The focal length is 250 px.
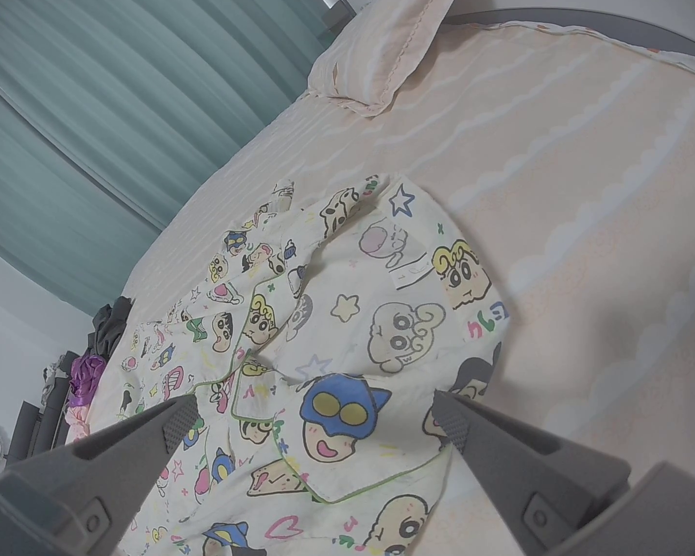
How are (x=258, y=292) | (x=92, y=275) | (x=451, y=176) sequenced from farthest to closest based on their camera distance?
(x=92, y=275), (x=258, y=292), (x=451, y=176)

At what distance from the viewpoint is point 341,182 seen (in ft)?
0.956

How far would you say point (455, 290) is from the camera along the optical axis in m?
0.140

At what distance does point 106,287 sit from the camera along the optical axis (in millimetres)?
1665

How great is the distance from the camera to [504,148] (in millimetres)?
187

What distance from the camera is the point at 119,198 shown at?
47.31 inches

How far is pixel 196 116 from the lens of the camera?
1.108 m

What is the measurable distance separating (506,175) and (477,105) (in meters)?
0.130

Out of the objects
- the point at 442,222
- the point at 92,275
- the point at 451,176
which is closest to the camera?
the point at 442,222

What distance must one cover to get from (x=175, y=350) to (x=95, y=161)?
1724mm

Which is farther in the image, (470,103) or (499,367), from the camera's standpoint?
(470,103)

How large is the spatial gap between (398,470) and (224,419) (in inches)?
6.08

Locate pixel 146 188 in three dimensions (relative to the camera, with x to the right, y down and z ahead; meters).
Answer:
(-1.303, -0.594, 1.261)

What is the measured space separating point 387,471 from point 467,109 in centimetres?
33.2

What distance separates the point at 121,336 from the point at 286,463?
30.91 inches

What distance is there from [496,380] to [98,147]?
6.545ft

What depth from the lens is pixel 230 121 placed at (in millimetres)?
1192

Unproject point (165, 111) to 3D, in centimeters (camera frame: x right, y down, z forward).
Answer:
(-100.4, -96.0, 101.9)

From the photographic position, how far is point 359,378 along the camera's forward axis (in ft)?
0.365

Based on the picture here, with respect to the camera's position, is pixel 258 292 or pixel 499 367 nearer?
pixel 499 367

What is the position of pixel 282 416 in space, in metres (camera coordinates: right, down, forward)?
(-0.034, 0.077, 0.125)

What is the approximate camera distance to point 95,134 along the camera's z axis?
905 millimetres

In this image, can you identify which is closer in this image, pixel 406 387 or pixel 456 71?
pixel 406 387
